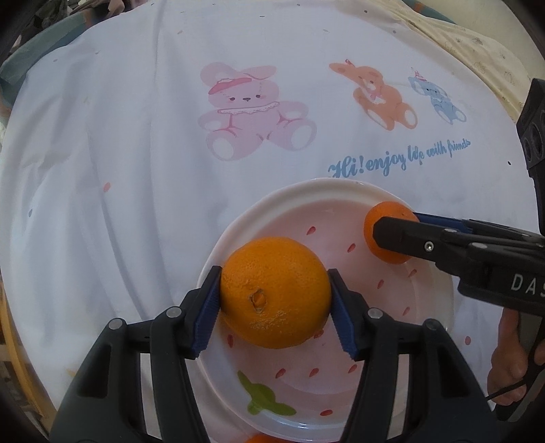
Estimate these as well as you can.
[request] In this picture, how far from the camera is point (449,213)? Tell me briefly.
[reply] 16.7 centimetres.
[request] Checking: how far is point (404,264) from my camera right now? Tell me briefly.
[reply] Its depth is about 15.0 centimetres.
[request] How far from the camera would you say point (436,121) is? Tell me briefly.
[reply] I'd say 21.5 centimetres.
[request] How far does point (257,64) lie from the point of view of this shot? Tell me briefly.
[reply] Close to 21.7 centimetres.
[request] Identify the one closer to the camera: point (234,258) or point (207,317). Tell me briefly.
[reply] The closer one is point (207,317).
